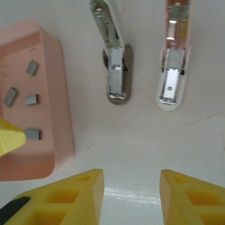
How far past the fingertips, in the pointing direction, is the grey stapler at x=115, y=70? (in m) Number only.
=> 0.130
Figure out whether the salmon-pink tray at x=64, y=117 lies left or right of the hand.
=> left
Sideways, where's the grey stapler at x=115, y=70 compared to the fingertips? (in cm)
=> left: 1.8
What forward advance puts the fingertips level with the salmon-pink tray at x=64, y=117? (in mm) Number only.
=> 132
